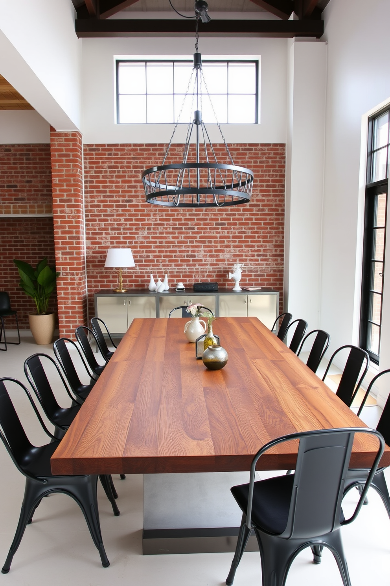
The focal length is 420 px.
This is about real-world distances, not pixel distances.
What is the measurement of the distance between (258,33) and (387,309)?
3.99 metres

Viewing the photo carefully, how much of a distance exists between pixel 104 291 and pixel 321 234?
3108 mm

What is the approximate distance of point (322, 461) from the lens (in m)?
1.37

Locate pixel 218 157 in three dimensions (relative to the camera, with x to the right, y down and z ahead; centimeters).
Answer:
(33, -191, 593)

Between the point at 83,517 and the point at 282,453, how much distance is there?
1387mm

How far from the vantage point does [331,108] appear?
17.3 ft

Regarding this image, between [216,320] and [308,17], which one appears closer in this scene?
[216,320]

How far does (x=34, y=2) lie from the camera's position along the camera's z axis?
367 cm

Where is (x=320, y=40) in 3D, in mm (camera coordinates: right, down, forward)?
(1656, -3319, 5527)

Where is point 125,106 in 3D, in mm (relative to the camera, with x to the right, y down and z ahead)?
(-1000, -2667, 6008)

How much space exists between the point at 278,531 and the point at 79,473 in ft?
2.38

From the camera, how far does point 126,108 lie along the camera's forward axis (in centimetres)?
601

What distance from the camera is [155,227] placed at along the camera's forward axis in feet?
20.0

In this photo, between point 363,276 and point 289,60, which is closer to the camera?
point 363,276

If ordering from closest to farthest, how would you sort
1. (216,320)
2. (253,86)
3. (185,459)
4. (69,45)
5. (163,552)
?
(185,459) → (163,552) → (216,320) → (69,45) → (253,86)

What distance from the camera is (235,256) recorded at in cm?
617

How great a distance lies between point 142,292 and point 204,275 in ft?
3.21

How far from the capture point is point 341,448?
4.50ft

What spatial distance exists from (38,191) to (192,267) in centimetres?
258

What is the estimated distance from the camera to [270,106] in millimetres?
5910

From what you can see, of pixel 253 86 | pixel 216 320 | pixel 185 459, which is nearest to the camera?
pixel 185 459

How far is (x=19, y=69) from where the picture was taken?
3529 mm

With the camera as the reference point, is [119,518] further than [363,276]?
No
